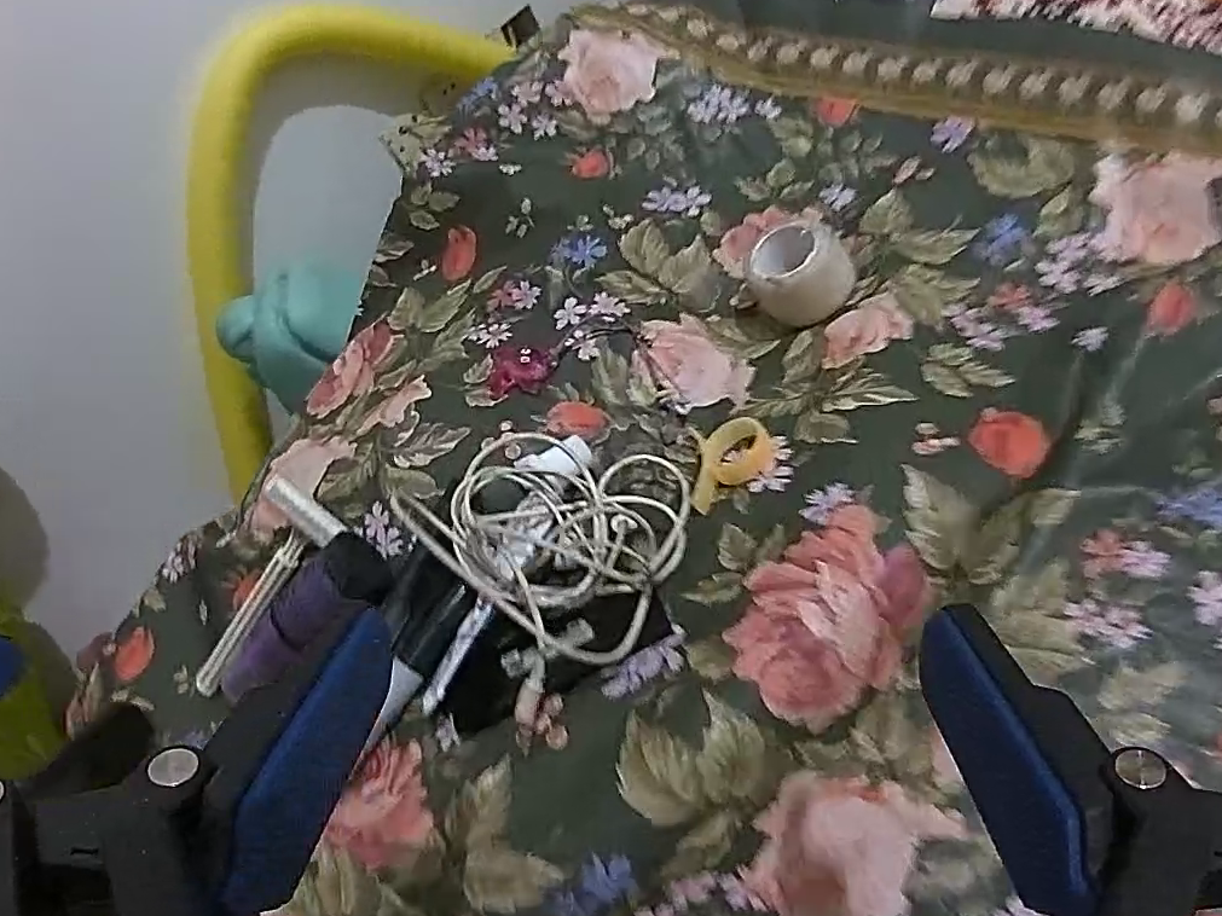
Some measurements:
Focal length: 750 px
Q: Work out how far the bedspread near (1214, 586) is from the camera's viewpoint.
A: 17.4cm
Q: 2.1cm: is the tape roll near (801, 272) wider than that?
A: yes
Q: what is distance of the tape roll near (801, 272) to the camera
A: 25.9cm
Q: What's the 3D distance the tape roll near (801, 272) to the bedspread near (1214, 586)?
A: 17.8cm
